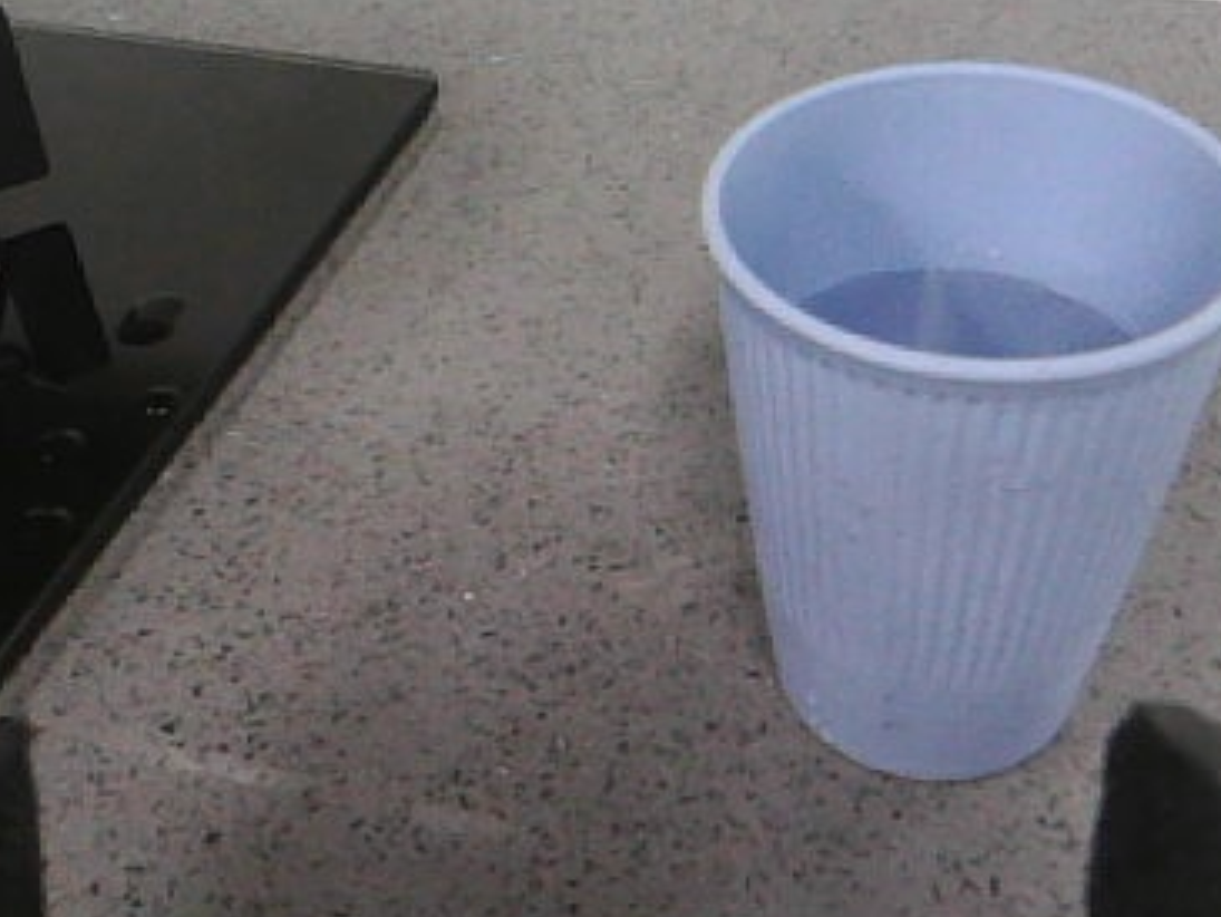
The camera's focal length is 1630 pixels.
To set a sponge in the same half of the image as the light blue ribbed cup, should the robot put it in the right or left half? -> Right
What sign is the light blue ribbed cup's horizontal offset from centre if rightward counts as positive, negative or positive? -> Positive
